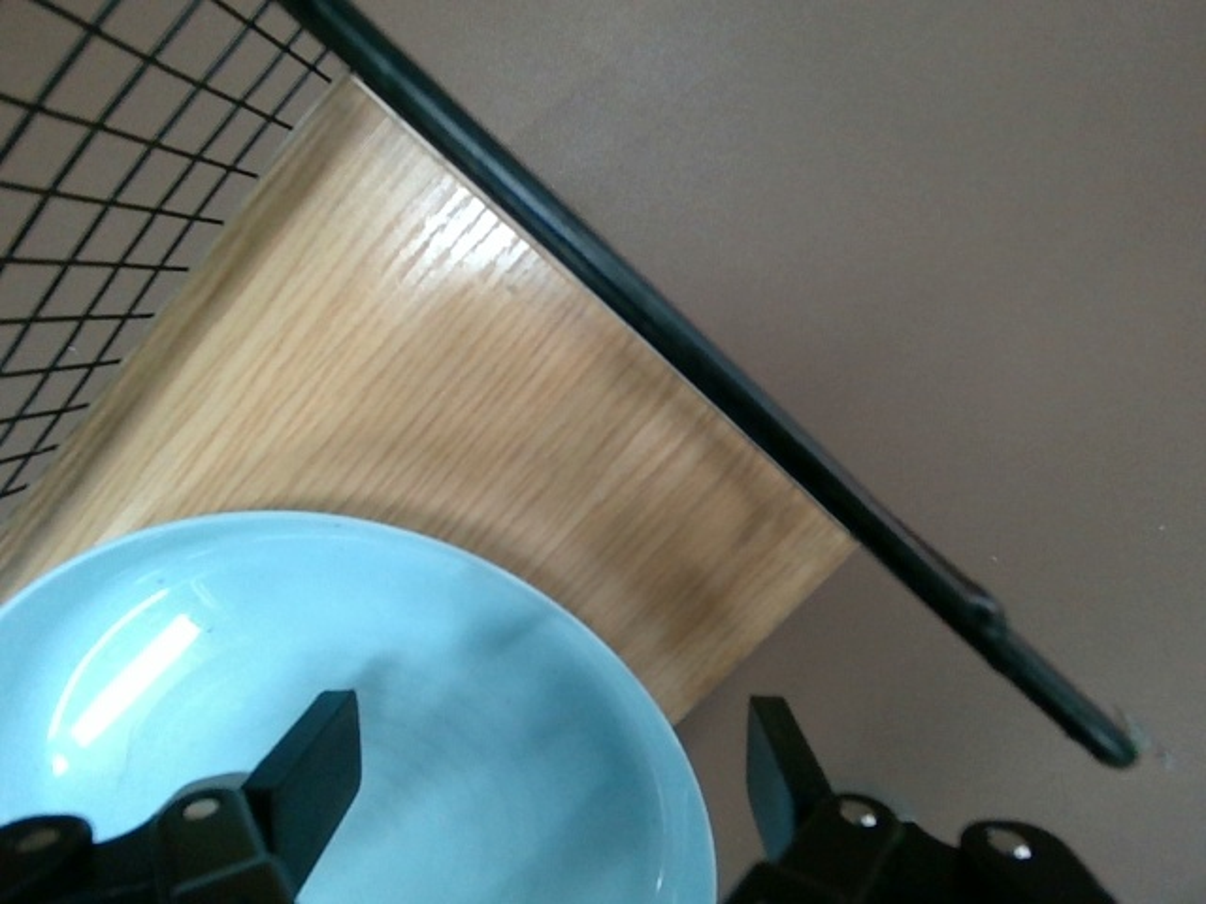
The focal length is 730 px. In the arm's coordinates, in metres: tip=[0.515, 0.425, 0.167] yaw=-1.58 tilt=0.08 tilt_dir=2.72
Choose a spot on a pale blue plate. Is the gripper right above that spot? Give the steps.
Pale blue plate: pixel (530, 780)
Where the gripper would land: (562, 698)
Offset right in the image ≈ -0.009 m
Offset up in the image ≈ -0.025 m
Image right, in the arm's axes = (cos(yaw), sin(yaw)) = (cos(-1.58), sin(-1.58)) = (-0.009, -1.000)
Image up, in the arm's axes = (-sin(yaw), cos(yaw)) = (1.000, -0.009)
Move = offset right × image right + offset up × image up = -0.009 × (-0.009, -1.000) + (-0.025) × (1.000, -0.009) = (-0.025, 0.009) m
New position = tip + move = (0.515, 0.425) + (-0.025, 0.009) = (0.490, 0.434) m
Distance to move = √((-0.025)² + 0.009²) = 0.027 m
Lined up (within 0.02 m)? 0.027 ≥ 0.02, so no
